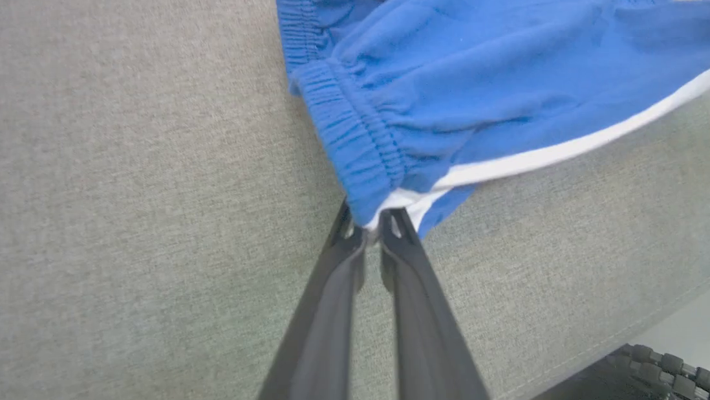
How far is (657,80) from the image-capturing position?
6.83 inches

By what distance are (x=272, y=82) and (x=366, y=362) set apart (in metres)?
0.153

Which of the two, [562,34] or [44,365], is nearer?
[44,365]

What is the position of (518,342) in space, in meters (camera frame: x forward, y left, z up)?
(0.174, -0.089, -0.077)

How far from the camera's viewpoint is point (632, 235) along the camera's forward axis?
7.59 inches

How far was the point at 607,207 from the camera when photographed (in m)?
0.191

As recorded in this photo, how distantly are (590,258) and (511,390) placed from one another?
0.089 meters

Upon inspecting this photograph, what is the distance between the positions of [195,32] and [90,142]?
8.0 cm

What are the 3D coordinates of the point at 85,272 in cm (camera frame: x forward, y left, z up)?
(14.1, 12.0, -3.2)

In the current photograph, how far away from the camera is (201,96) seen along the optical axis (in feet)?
0.531

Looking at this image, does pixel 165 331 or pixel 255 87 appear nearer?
pixel 165 331

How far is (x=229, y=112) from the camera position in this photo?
16.2cm

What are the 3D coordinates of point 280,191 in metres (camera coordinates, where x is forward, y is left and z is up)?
(0.159, 0.037, 0.005)

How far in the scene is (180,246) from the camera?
0.486 feet

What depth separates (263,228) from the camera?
15.5cm

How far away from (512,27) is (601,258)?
0.479 feet

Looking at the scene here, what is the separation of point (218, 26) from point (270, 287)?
5.81 inches

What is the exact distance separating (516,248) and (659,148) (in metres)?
0.137

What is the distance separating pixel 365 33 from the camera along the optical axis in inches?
5.59

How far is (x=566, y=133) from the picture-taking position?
15.1cm
